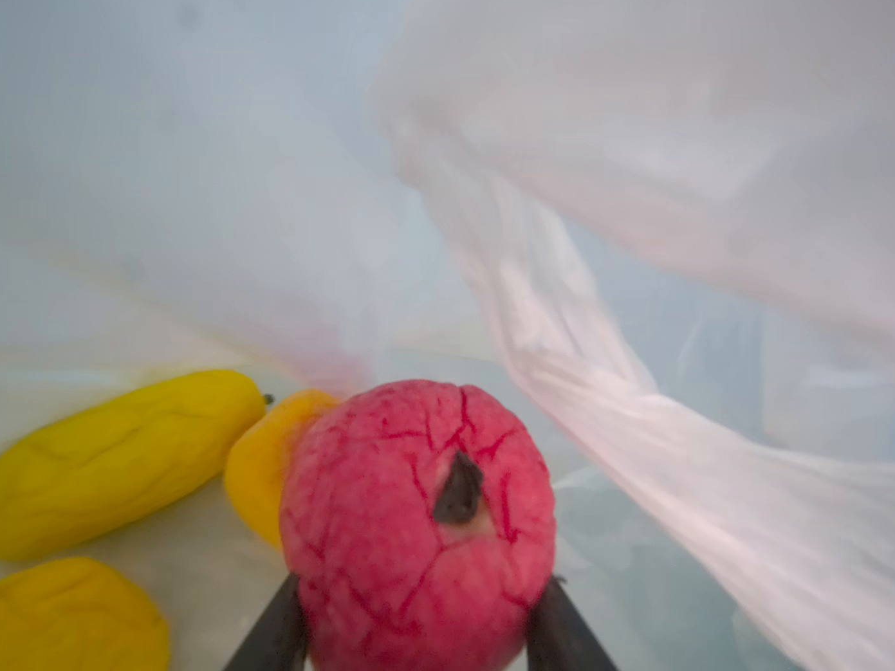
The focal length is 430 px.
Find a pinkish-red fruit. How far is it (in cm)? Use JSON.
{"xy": [418, 591], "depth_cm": 7.3}
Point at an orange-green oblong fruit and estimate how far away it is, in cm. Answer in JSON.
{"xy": [127, 457], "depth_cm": 17.8}
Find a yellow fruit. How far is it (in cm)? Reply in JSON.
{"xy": [259, 457], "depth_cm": 17.5}
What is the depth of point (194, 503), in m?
0.210
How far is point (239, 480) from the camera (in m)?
0.173
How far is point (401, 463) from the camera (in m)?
0.083
